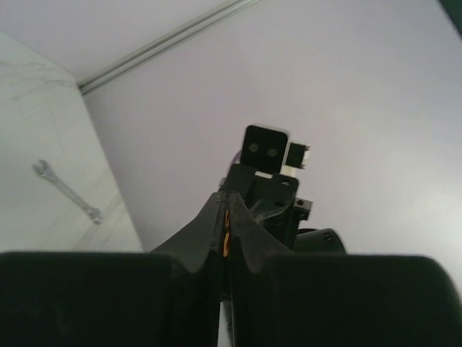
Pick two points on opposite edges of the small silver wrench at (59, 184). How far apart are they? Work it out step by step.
Real size ≈ 16.6 cm
Opposite edges: (36, 163), (100, 222)
Apparent size = √((100 - 36)² + (222 - 163)²) = 87 px
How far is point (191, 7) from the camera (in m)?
0.825
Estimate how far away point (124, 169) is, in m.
0.839
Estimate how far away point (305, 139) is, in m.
0.817
